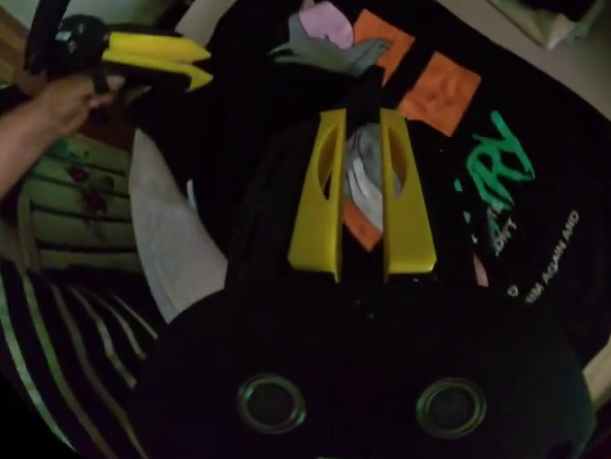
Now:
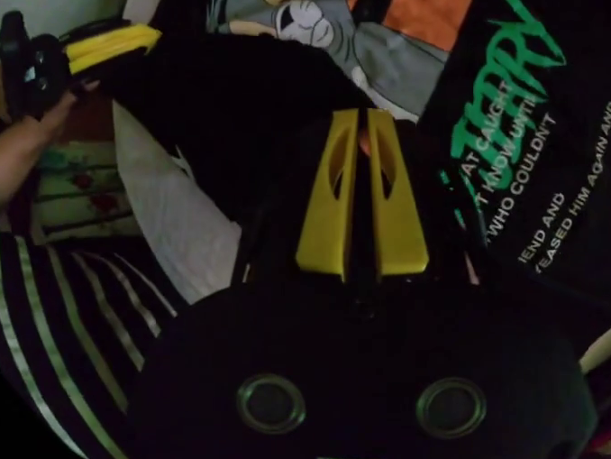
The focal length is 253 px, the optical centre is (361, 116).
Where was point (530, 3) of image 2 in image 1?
[511, 122]
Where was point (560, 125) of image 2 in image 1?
[521, 230]
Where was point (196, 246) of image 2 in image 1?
[186, 273]
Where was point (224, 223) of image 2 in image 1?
[219, 256]
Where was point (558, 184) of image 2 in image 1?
[514, 279]
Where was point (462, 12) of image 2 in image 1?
[452, 126]
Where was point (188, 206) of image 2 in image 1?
[189, 237]
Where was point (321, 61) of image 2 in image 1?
hidden
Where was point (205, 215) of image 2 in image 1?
[202, 249]
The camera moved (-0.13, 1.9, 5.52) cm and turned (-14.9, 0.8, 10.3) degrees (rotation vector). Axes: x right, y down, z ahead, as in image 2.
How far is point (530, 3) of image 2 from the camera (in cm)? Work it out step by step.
Match in image 1: (511, 122)
Lens distortion: too large to triangulate
Depth by eye ~ 20.0 cm
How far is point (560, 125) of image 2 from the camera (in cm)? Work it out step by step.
Match in image 1: (521, 230)
Lens distortion: too large to triangulate
Depth by eye ~ 19.2 cm
